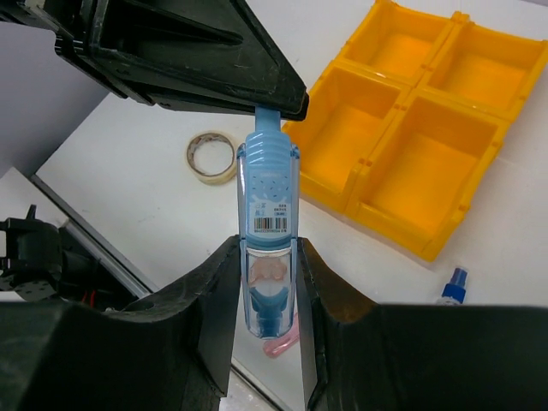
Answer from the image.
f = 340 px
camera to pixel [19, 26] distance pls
535 millimetres.

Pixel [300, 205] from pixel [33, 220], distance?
341 millimetres.

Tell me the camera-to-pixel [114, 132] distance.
615 millimetres.

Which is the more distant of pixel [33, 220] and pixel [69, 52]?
Pixel [33, 220].

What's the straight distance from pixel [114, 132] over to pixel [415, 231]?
541 millimetres.

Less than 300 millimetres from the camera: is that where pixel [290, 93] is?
Yes.

